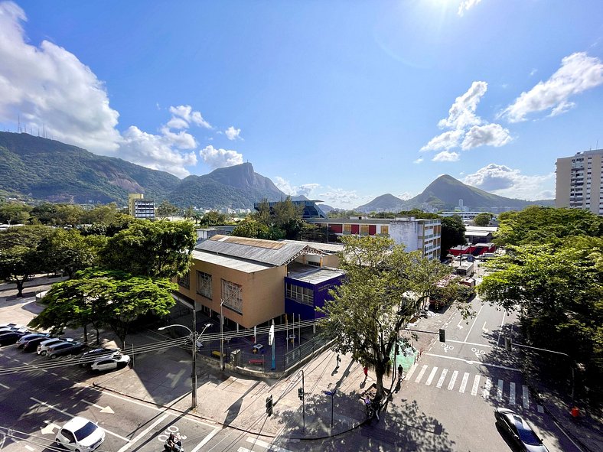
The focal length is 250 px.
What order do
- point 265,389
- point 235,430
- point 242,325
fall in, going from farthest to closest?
1. point 242,325
2. point 265,389
3. point 235,430

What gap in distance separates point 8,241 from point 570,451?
76951mm

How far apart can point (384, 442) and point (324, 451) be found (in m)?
3.66

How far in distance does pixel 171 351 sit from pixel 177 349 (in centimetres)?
58

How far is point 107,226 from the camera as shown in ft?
215

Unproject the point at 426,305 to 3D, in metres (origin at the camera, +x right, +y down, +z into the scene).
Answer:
(17.80, 11.32, 36.22)

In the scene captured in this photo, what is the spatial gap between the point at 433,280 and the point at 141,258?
29.5 metres

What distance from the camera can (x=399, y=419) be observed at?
16.9m

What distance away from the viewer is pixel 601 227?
44250 mm

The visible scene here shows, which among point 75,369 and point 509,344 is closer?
point 509,344

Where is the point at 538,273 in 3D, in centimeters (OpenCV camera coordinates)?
(1977, 396, 2125)

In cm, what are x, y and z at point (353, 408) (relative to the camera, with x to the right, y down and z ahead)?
(367, 1292, 1806)

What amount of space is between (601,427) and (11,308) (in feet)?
213

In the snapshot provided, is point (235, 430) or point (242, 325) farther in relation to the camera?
point (242, 325)

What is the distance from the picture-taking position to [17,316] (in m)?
34.4

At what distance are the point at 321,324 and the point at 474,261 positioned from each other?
69227mm

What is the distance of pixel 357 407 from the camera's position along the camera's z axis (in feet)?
59.6

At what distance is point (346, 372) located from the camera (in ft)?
73.7

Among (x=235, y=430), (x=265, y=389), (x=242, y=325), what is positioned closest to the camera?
(x=235, y=430)

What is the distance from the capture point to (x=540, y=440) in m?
14.1

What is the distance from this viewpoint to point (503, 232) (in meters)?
46.8

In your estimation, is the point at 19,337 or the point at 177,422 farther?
the point at 19,337

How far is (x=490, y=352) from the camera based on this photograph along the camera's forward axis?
25000mm
